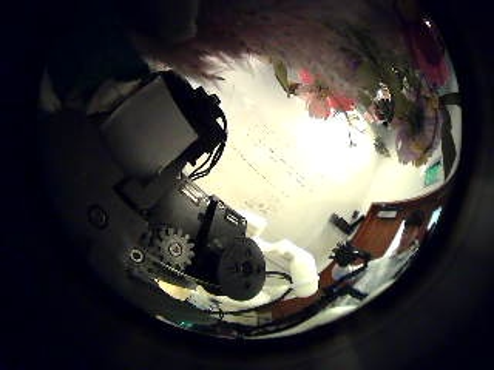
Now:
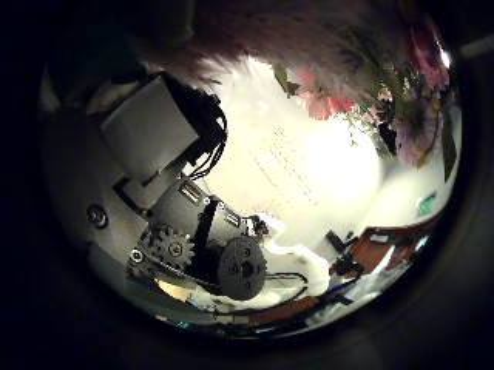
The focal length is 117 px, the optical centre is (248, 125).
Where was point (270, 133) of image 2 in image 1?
[253, 125]
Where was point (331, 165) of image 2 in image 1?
[321, 147]
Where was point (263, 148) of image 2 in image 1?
[247, 141]
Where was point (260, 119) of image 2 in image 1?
[240, 113]
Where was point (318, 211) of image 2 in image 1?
[316, 196]
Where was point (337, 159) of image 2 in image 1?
[327, 139]
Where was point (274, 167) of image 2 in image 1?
[261, 158]
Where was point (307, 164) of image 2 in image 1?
[296, 149]
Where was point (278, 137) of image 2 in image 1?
[261, 128]
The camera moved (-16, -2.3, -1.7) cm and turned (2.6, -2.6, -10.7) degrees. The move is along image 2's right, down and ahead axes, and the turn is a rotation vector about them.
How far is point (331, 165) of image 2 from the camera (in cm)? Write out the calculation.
Same point in image 1: (321, 147)
Lens distortion: too large to triangulate
Depth: about 119.2 cm
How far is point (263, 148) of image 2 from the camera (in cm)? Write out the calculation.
Same point in image 1: (247, 141)
Lens distortion: small
Without the rotation = (247, 141) rotated by (-2.6, 2.6, 10.7) degrees = (249, 146)
Shift in x = 249 - 263 = -14 px
Pixels from centre = 249 - 248 = 1 px
Depth = (focal length * move right - pixels from centre * move ahead) / shift = (117 * (-16) - 1 * (-1.7)) / (-14) = (-1872 - (-1.7)) / (-14) = -1870.3 / (-14) = 133.6 cm
